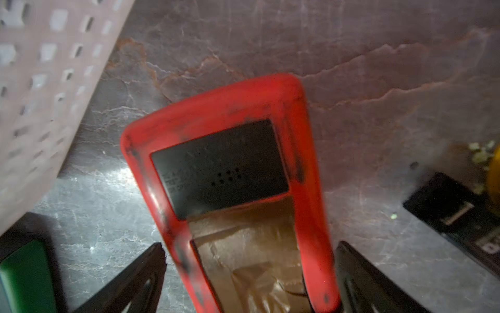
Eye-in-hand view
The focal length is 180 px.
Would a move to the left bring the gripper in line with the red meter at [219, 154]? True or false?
True
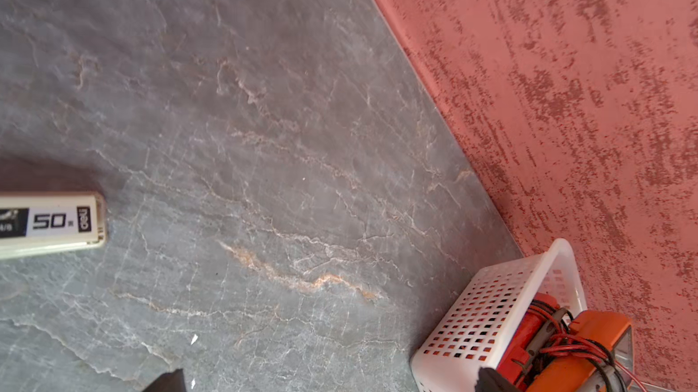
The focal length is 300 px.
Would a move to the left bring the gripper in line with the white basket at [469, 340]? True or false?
False
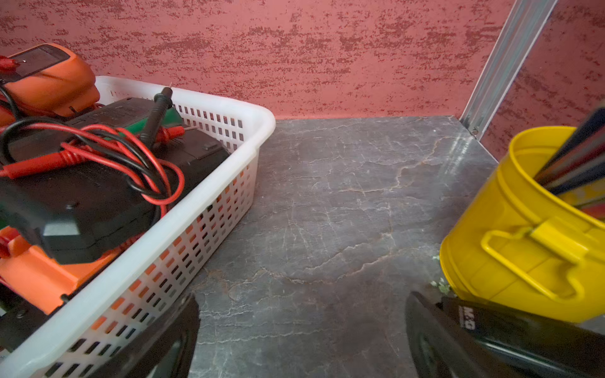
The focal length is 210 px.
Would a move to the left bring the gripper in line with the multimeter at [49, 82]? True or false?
True
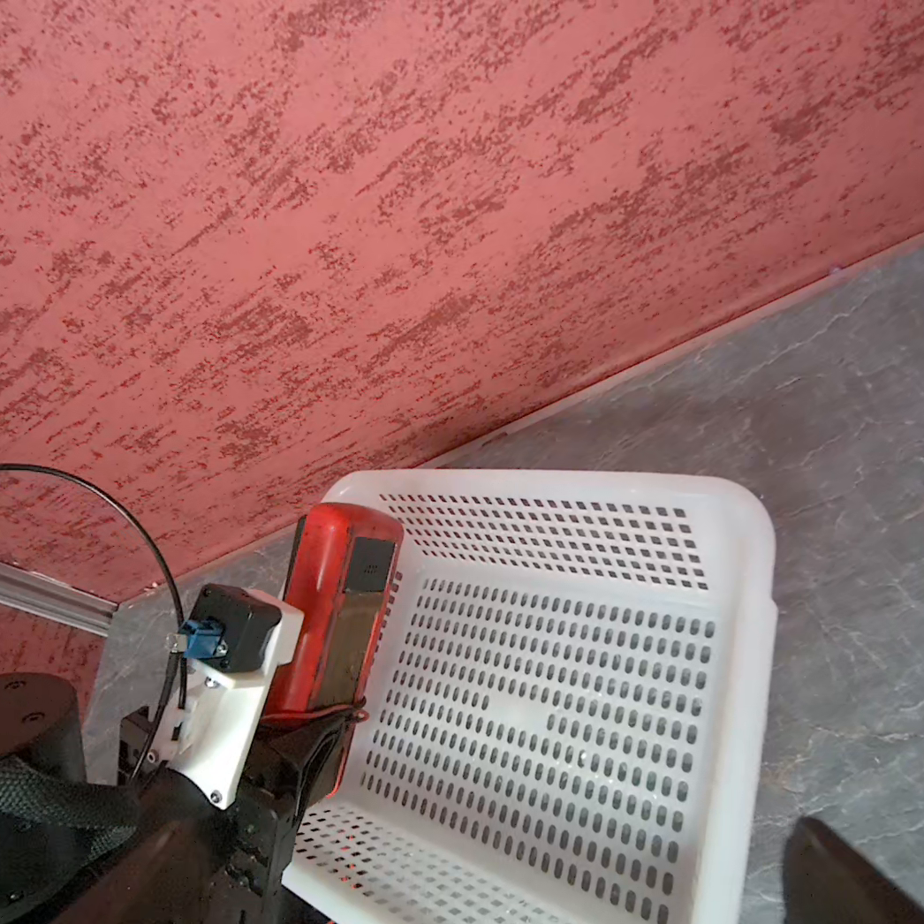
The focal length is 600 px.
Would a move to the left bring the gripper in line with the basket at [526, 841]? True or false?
False
